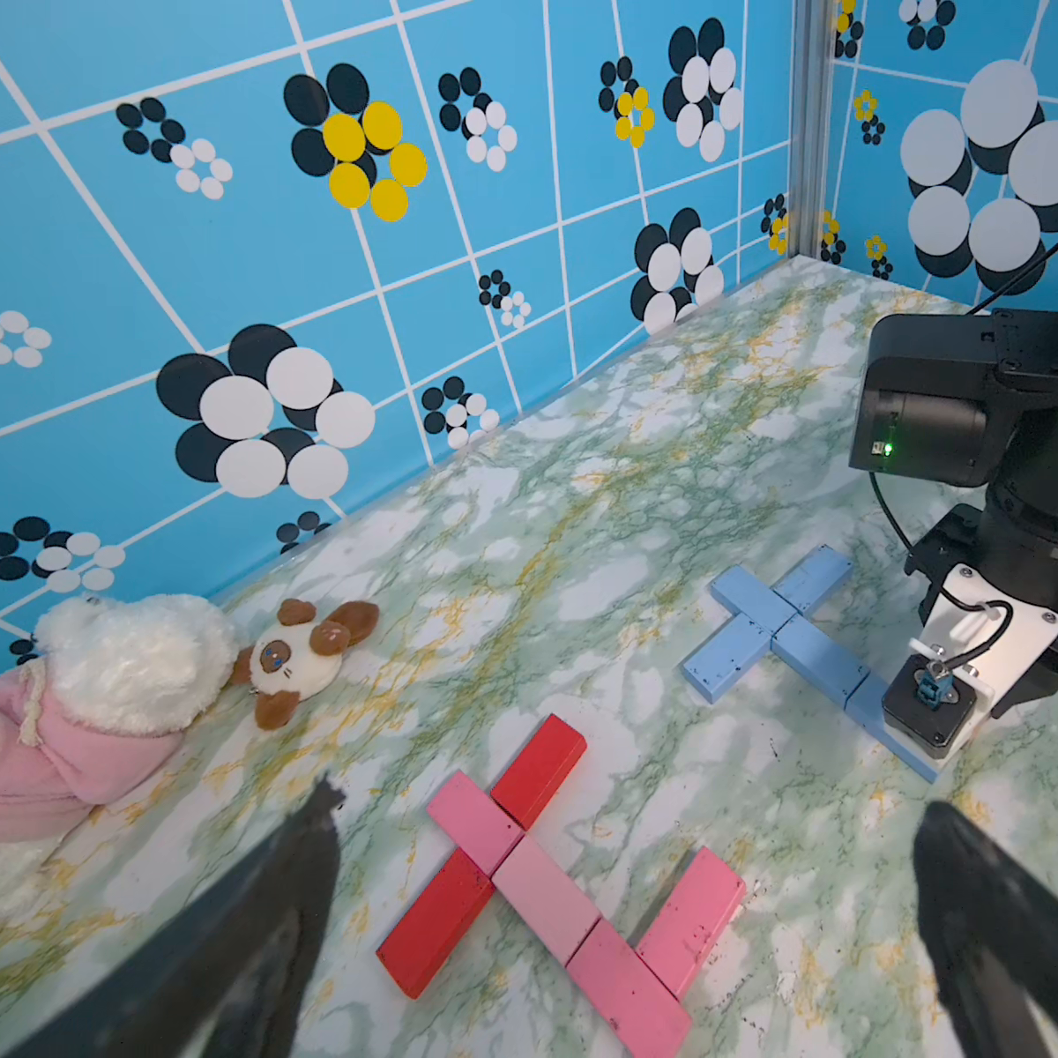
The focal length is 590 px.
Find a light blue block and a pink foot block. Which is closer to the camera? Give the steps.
Light blue block: pixel (736, 648), depth ≈ 42.1 cm
Pink foot block: pixel (701, 905), depth ≈ 31.6 cm
Compare the depths: 31.6 < 42.1
Closer: pink foot block
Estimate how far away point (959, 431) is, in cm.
25.5
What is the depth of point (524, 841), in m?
0.351
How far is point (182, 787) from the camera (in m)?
0.419
